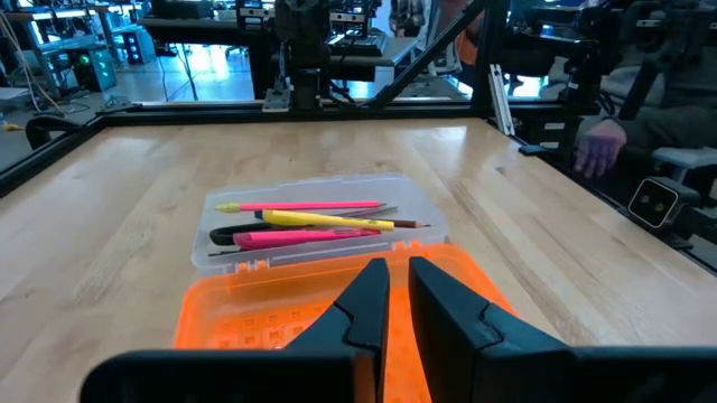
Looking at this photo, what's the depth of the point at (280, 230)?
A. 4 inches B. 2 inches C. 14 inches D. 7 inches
C
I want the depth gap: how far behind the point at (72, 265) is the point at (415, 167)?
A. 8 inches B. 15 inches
A
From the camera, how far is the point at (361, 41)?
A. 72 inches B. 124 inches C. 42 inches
C
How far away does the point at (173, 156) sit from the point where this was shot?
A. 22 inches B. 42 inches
A
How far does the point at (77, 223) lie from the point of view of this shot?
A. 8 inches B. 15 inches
B
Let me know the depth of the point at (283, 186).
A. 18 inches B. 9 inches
A
